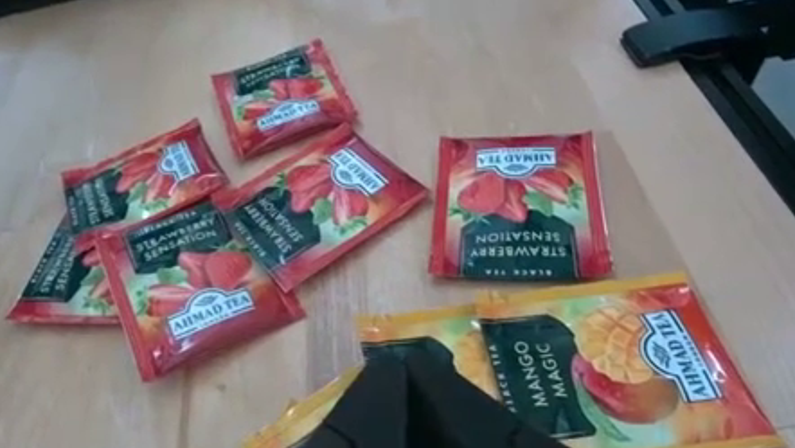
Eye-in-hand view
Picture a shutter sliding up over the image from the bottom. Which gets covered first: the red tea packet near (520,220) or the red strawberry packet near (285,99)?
The red tea packet

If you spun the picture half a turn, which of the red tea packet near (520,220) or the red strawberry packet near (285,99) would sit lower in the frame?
The red strawberry packet

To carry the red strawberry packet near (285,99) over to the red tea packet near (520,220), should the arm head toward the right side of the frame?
Yes

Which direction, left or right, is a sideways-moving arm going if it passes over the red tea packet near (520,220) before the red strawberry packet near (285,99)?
Left

